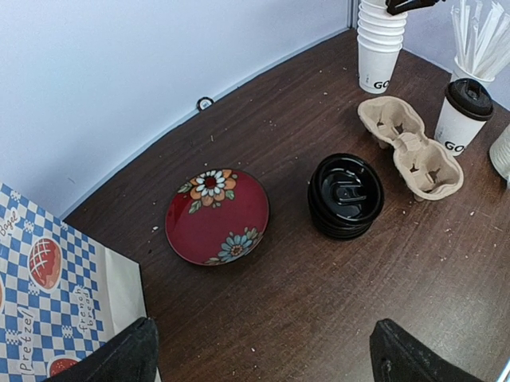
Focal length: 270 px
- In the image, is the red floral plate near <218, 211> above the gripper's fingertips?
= yes
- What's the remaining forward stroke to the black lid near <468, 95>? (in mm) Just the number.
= 280
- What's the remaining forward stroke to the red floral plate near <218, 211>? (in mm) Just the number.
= 288
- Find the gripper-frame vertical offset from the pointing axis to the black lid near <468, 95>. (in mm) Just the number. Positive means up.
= 104
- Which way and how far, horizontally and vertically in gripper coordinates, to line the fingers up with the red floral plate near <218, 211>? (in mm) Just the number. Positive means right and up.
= [-68, -92]
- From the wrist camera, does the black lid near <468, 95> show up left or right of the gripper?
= right
